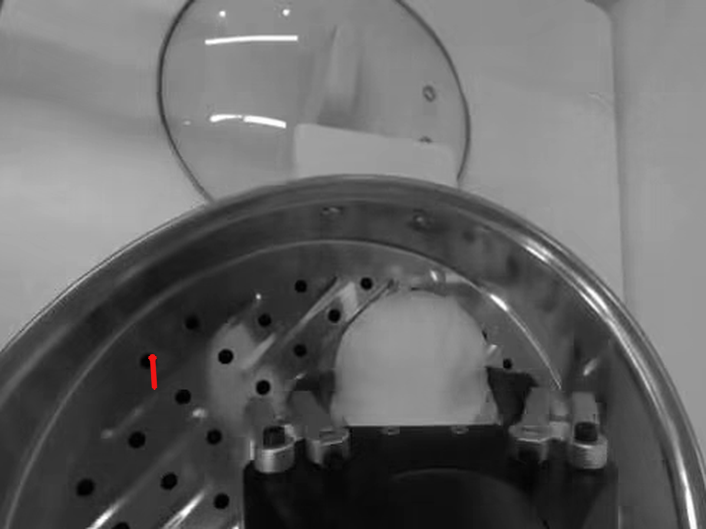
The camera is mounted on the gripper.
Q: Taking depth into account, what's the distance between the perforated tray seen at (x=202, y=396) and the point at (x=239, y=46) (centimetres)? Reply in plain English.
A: The direct distance between the perforated tray seen at (x=202, y=396) and the point at (x=239, y=46) works out to 33.7 cm.
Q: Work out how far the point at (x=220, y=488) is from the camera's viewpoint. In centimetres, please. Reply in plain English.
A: The camera's distance to the point at (x=220, y=488) comes out to 21.8 cm.
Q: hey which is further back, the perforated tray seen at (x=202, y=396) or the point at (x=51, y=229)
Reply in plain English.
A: As for the perforated tray seen at (x=202, y=396) and the point at (x=51, y=229), the farther away is the point at (x=51, y=229).
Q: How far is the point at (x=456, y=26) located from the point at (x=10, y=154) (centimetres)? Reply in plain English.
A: The Euclidean distance from the point at (x=456, y=26) to the point at (x=10, y=154) measures 42.2 cm.
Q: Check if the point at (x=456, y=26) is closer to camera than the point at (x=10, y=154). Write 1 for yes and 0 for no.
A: 0
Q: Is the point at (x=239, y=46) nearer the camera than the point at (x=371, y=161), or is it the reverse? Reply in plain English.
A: Looking at the point at (x=239, y=46) and the point at (x=371, y=161), the camera sits closer to the point at (x=371, y=161).
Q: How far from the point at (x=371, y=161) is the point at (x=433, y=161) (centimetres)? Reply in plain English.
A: Taking depth into account, the point at (x=433, y=161) and the point at (x=371, y=161) are 3.0 cm apart.
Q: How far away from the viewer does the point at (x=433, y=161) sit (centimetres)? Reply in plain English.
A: The range from the camera to the point at (x=433, y=161) is 22.7 cm.
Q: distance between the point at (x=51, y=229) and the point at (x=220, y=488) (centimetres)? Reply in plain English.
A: The real-world distance between the point at (x=51, y=229) and the point at (x=220, y=488) is approximately 25.1 cm.
